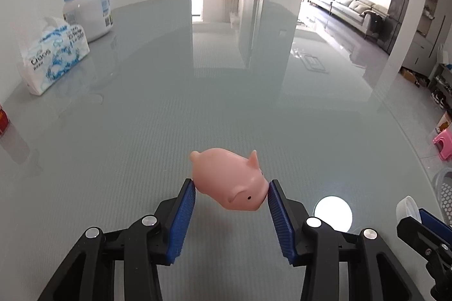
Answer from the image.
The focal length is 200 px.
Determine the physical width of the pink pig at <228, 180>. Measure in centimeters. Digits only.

4.5

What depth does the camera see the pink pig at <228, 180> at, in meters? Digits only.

0.107

